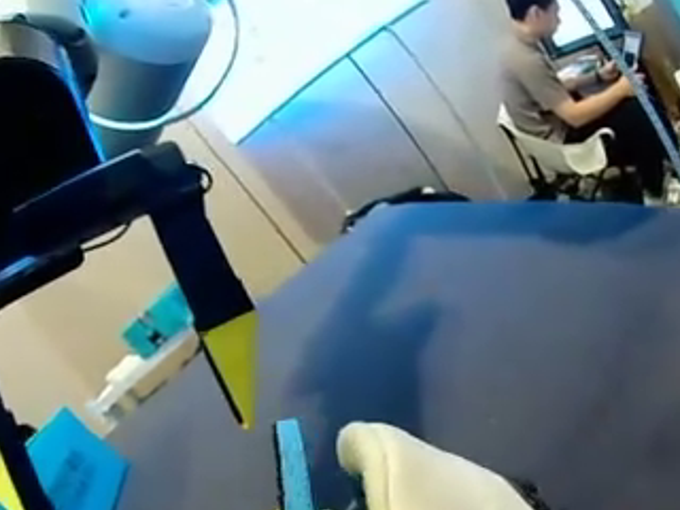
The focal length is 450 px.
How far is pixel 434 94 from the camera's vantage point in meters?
2.017

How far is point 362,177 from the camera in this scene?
218.3 centimetres

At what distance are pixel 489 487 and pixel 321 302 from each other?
1.827 ft

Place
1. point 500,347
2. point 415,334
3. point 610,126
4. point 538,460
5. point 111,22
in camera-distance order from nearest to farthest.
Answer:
point 538,460 → point 111,22 → point 500,347 → point 415,334 → point 610,126

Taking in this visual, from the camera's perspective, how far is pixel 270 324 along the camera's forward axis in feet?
2.402

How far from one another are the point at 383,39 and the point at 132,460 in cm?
195.7

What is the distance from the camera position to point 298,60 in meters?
1.719

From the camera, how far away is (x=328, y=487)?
0.909 feet

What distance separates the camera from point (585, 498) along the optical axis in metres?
0.157

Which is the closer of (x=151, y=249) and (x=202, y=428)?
(x=202, y=428)

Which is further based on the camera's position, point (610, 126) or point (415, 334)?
point (610, 126)

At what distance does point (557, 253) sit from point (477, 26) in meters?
2.083

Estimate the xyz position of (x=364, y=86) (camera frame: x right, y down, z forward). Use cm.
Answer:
(12.4, -81.3, 204.6)

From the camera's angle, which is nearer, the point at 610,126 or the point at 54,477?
the point at 54,477

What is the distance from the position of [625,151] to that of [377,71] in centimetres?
116.2

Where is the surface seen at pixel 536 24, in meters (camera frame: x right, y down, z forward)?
(0.810, -0.989, 1.564)

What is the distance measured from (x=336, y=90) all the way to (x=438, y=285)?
1803 millimetres

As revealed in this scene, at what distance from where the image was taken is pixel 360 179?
7.166 feet

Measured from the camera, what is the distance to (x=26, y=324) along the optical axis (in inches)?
85.04

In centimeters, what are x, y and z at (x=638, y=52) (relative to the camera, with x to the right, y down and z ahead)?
(119.1, -88.1, 138.4)

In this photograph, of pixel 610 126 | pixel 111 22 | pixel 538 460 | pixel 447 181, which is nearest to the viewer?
pixel 538 460

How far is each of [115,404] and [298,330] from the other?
1776 mm

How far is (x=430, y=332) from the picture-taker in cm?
38.2
